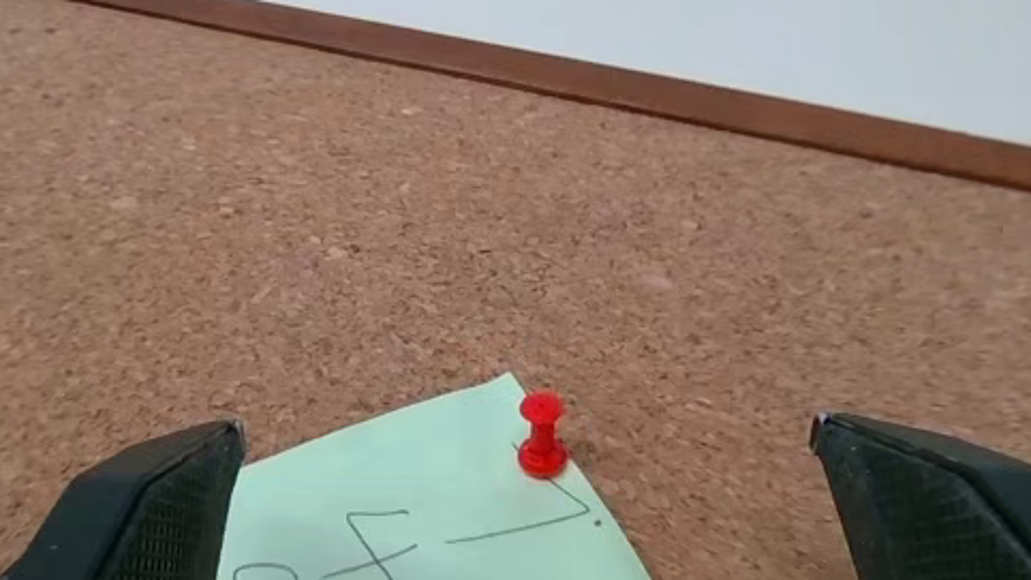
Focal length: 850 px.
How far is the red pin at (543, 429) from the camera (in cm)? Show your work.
Real size ≈ 1.5 cm
Edge pixels: (543, 390), (543, 478)
Size in the image = 478 − 390 = 88 px
Distance from the camera = focal length × real size ÷ size in the image = 850 × 1.5 ÷ 88 = 14.5 cm
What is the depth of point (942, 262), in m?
0.176
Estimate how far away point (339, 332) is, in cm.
16.4
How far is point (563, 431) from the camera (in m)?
0.147
